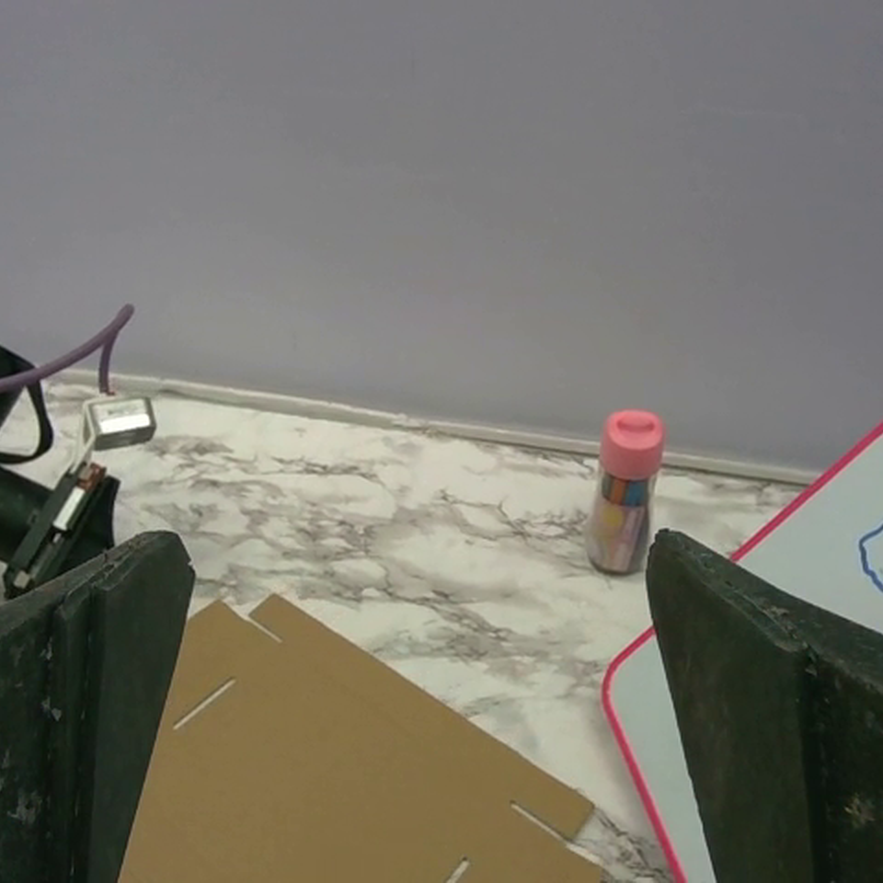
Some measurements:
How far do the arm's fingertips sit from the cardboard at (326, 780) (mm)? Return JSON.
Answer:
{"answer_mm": 374}
